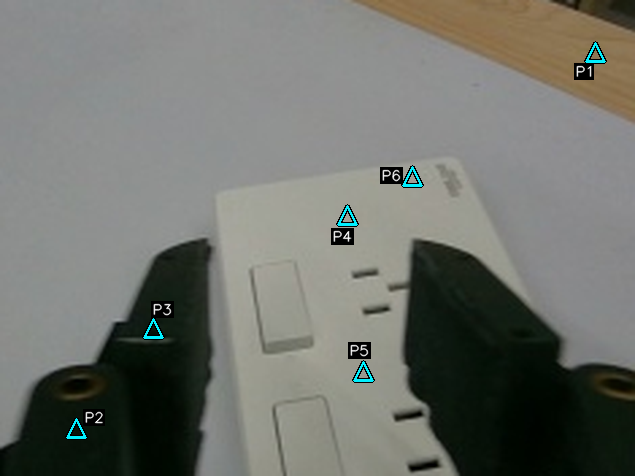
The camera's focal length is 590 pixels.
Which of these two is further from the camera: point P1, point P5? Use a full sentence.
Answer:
From the camera's viewpoint, the farther of point P1 and point P5 is point P1.
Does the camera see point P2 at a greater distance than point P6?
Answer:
No
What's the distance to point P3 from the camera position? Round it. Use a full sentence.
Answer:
The estimated depth of point P3 from the camera is 8 cm.
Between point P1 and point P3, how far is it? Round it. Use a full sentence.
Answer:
The direct distance between point P3 and point P1 works out to 31 cm.
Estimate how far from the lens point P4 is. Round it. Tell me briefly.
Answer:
The depth of point P4 is 19 cm.
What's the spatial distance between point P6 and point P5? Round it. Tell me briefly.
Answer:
Straight-line distance, point P6 to point P5: 7 cm.
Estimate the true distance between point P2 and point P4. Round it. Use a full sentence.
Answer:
Taking depth into account, point P2 and point P4 are 14 cm apart.
